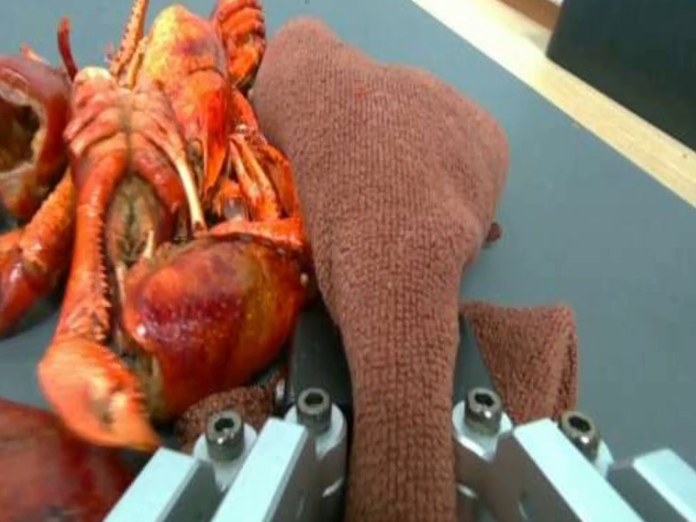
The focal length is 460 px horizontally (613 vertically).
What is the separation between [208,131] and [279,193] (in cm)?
2.7

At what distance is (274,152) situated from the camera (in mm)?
150

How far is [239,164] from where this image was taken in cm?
14.7

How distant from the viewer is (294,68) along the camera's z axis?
154 millimetres

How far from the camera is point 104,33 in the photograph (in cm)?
25.0

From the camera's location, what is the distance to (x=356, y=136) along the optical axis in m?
0.131

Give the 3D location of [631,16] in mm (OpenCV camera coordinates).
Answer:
(226, -147, 376)

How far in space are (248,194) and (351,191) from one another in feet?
0.127

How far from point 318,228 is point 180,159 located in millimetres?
45

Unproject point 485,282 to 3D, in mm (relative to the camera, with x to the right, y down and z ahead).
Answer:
(55, 7, 184)

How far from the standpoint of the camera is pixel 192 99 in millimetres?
149

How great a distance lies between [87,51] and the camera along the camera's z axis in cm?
23.5

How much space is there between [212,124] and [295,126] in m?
0.028

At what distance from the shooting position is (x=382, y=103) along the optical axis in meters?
0.138

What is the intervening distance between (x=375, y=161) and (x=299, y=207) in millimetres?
26

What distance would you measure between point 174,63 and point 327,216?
7.6cm

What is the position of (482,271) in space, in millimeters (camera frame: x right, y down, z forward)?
(54, 3, 188)

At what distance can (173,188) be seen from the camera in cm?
12.8
